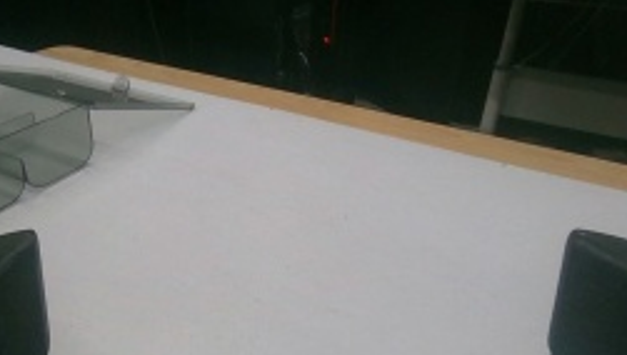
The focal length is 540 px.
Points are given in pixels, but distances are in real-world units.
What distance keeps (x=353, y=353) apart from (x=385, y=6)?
193.3 centimetres

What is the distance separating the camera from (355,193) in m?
0.365

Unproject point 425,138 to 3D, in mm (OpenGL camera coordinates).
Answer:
(94, 32, -488)

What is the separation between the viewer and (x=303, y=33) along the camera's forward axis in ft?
6.921

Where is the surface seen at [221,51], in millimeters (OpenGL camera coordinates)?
(-341, 457, -1982)

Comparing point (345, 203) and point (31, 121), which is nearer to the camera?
point (345, 203)

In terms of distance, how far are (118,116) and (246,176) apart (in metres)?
0.156

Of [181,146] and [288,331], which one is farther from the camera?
[181,146]

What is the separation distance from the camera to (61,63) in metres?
0.593

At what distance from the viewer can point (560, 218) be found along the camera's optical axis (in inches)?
14.02

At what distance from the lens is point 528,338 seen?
256 millimetres

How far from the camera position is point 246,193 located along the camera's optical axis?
13.95 inches

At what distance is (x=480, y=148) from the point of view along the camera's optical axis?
47.3 cm

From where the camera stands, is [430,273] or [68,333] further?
[430,273]

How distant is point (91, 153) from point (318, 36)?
189.5 centimetres

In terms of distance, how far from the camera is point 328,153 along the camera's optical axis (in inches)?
16.42

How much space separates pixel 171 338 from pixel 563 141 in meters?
1.985

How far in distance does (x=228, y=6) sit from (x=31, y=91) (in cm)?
162.0

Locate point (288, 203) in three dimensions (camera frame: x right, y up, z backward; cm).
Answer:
(-1.7, -1.7, -34.7)

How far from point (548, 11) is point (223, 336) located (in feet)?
6.846

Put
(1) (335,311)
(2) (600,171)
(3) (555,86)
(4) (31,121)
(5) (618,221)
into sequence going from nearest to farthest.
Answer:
(1) (335,311)
(5) (618,221)
(4) (31,121)
(2) (600,171)
(3) (555,86)

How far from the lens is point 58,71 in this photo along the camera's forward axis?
55.7 centimetres

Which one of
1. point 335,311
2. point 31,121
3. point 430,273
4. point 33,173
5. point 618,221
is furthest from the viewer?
point 31,121
